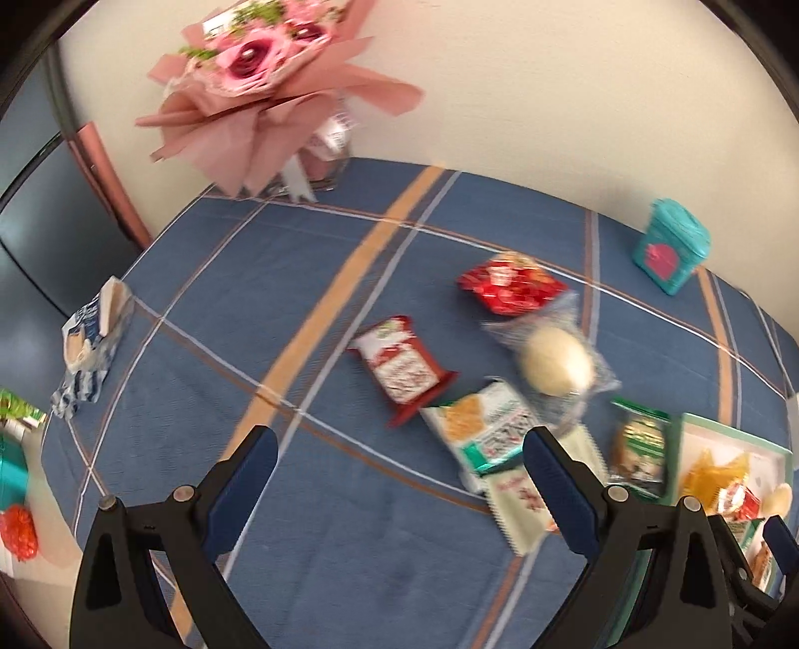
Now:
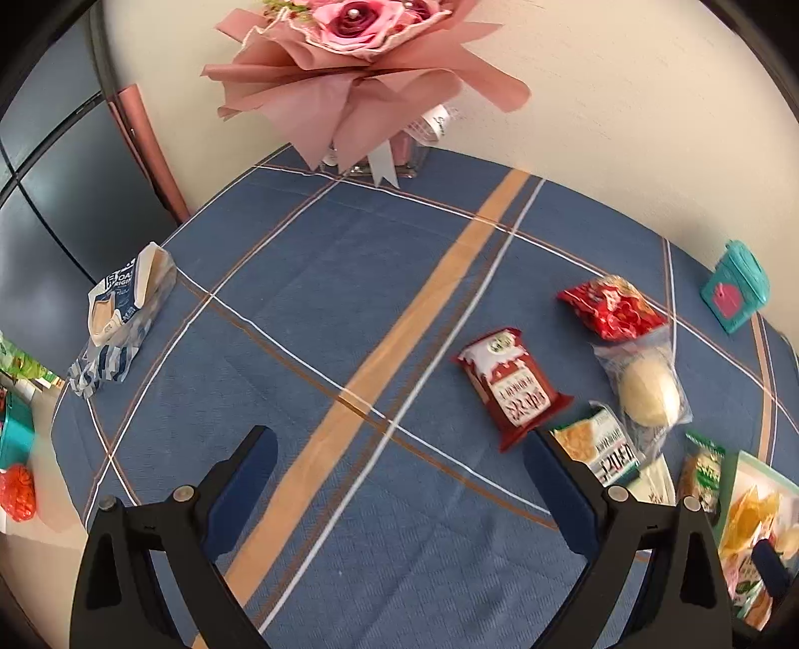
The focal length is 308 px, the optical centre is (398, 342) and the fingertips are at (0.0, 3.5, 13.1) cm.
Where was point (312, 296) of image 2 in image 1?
[238, 310]
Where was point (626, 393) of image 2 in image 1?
[527, 365]
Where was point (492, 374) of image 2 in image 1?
[376, 358]
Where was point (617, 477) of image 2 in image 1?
[517, 449]
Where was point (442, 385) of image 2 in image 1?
[342, 373]
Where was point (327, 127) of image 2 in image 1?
[240, 157]
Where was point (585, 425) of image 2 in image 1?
[473, 398]
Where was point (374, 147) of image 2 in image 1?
[279, 170]
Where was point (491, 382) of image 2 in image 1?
[375, 365]
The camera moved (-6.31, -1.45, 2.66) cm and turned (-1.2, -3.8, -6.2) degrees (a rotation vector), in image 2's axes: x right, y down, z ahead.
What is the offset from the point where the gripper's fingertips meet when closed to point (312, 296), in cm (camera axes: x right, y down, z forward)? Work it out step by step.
Match in image 1: (238, 310)
Lens distortion: too large to triangulate
Depth: about 26.6 cm
Right of the camera: about -7.6 cm
Down from the camera: about -4.1 cm
Offset = (right, down, depth) - fingertips = (-7.6, -4.1, 26.6) - (0.0, 3.5, 13.1) = (-7.6, -7.6, 13.5) cm
Would the fingertips close on that exact spot? no
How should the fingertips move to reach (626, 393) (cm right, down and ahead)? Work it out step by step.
Match in image 1: (527, 365)
Lens distortion: too large to triangulate
Depth: about 17.8 cm
Right of the camera: about 16.8 cm
Down from the camera: about 3.7 cm
Offset = (right, down, depth) - fingertips = (16.8, 3.7, 17.8) - (0.0, 3.5, 13.1) = (16.8, 0.2, 4.7) cm
Would the fingertips close on that exact spot? no
